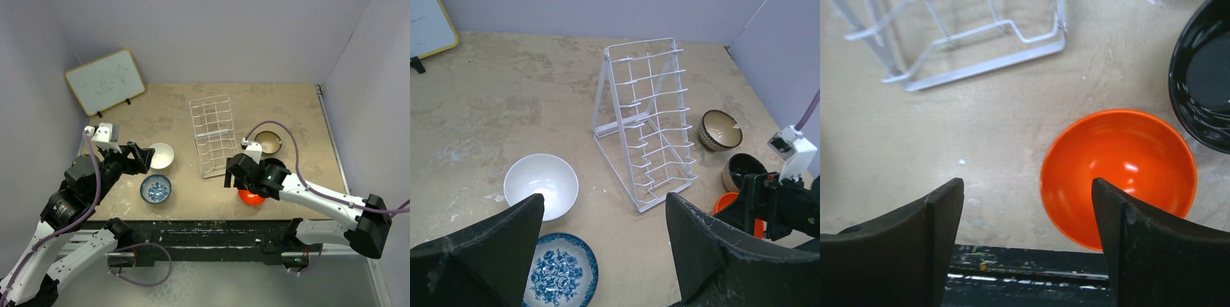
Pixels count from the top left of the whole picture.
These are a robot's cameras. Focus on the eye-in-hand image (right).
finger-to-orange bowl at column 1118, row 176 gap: 104 mm
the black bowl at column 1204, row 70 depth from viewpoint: 196 mm
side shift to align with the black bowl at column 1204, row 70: right by 140 mm
